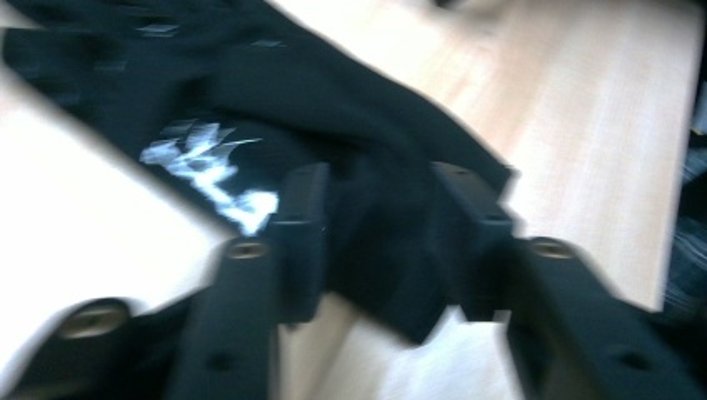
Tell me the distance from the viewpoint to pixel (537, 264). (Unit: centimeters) 7.1 cm
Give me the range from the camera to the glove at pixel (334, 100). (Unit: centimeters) 15.2 cm
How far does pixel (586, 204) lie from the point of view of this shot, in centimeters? 16.3 cm
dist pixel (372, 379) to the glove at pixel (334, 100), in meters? 0.107 m
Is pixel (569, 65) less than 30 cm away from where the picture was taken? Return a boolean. true
